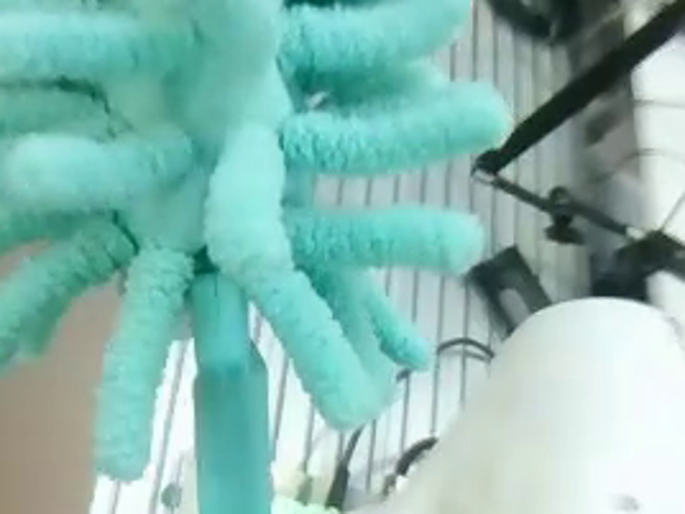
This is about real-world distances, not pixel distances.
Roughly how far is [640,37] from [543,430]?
1.294 feet

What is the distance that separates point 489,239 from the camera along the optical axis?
3.099 feet

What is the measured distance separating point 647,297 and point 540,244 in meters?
0.130

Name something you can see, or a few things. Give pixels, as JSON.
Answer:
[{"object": "teal fluffy duster", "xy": [198, 57]}]

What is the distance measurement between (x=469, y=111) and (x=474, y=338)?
0.777m

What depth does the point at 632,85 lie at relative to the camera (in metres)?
1.036

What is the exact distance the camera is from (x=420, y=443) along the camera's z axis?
0.777 m

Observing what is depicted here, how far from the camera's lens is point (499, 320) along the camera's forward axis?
0.902 meters

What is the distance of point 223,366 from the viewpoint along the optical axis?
0.117m

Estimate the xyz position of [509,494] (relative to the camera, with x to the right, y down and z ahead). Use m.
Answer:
(0.071, 0.098, 0.375)

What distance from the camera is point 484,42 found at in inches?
42.08

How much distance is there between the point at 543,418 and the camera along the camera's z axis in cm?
38.1

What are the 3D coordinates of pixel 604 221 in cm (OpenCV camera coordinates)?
(26.6, -3.9, 91.8)

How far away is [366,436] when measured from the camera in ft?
2.494
